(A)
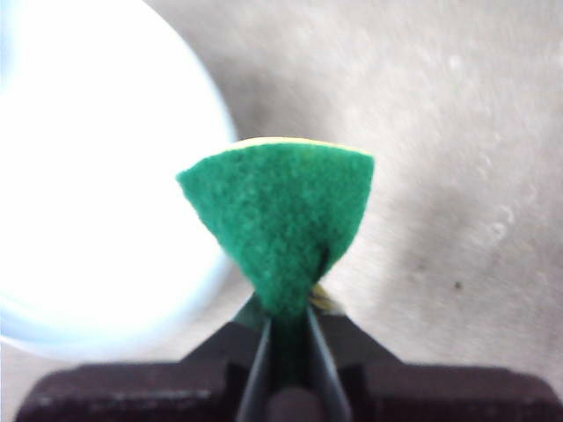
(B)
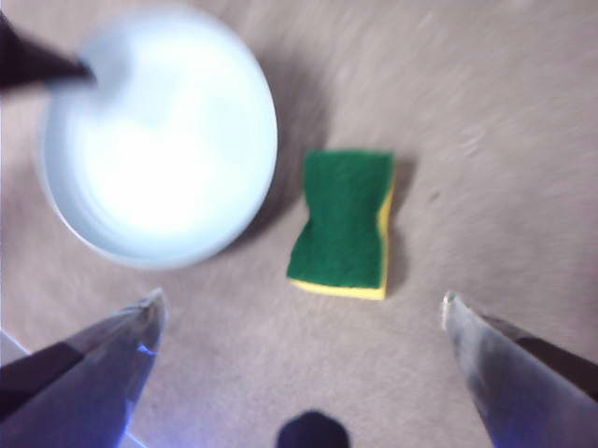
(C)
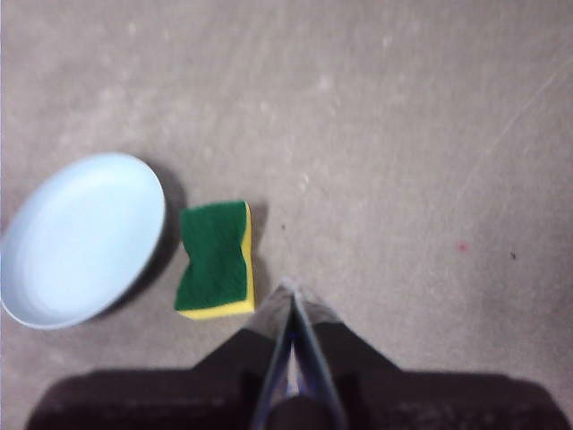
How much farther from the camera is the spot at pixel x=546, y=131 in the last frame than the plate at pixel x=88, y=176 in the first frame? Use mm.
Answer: 115 millimeters
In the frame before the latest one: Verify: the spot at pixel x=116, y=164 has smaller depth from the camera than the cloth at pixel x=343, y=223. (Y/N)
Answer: N
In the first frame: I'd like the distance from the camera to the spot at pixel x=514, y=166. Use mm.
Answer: 263 millimeters
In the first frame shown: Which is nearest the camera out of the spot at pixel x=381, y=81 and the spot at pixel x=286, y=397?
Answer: the spot at pixel x=286, y=397
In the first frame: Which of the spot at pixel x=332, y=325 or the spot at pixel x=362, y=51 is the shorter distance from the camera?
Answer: the spot at pixel x=332, y=325
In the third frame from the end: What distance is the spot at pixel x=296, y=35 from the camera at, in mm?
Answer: 334 millimeters
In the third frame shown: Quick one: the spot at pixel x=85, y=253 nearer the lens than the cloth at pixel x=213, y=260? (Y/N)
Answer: N
